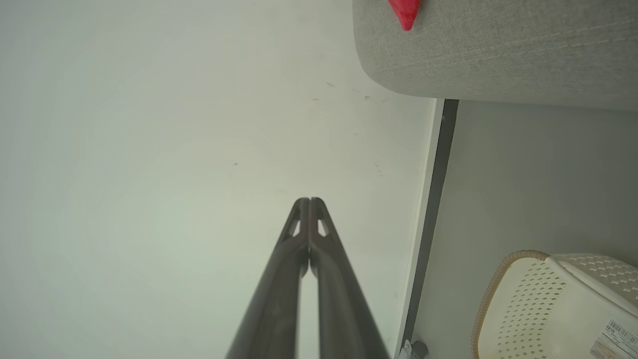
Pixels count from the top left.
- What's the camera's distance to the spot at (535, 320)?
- Close to 43.1 cm.
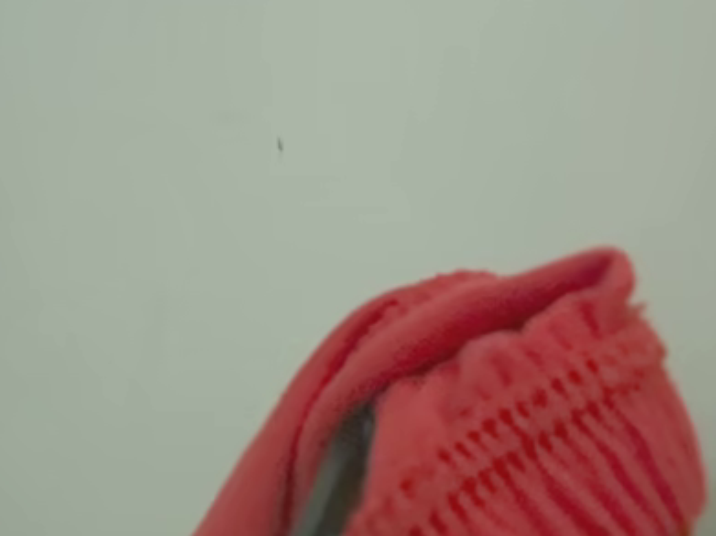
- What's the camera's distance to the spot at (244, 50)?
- Close to 59.2 cm.
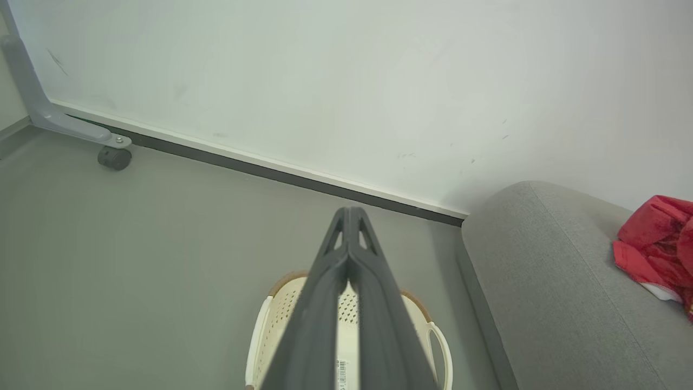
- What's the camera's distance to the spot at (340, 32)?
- Close to 51.3 cm.
